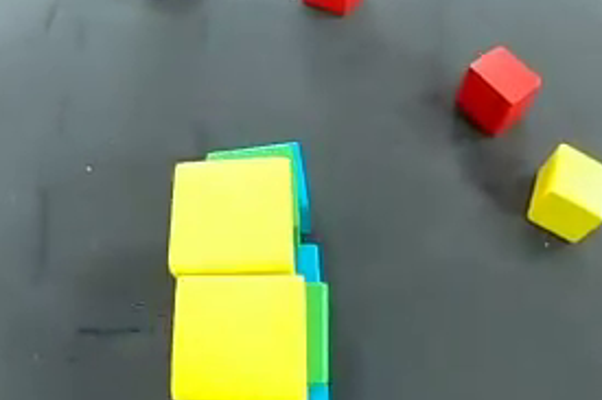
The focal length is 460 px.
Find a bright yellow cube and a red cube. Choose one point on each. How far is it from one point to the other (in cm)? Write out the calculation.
Bright yellow cube: pixel (235, 206), depth ≈ 11.6 cm
Red cube: pixel (498, 92), depth ≈ 20.4 cm
Gap across the image ≈ 13.2 cm
Depth gap = 20.4 - 11.6 = 8.8 cm
Distance = √(gap across the image² + depth gap²) = √(13.2² + 8.8²) = 15.9 cm
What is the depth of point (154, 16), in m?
0.269
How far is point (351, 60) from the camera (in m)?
0.249
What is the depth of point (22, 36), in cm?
27.2
